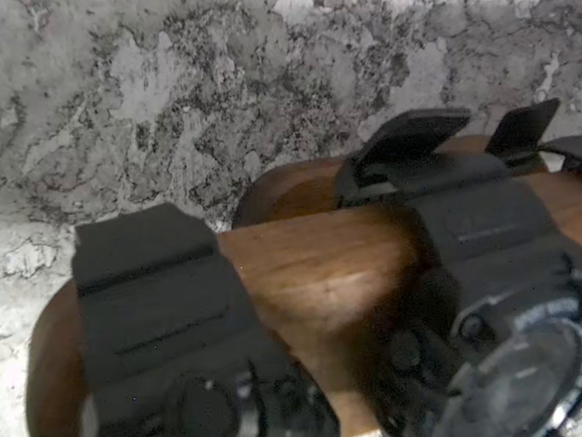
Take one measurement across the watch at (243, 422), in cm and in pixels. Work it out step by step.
True size: about 4.4 cm
Edge pixels: (83, 401), (339, 435)
Size in the image = sqrt((339 - 83)^2 + (435 - 401)^2) = 258 px
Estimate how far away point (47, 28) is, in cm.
15.9
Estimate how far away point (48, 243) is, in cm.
16.8
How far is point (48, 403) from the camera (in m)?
0.095
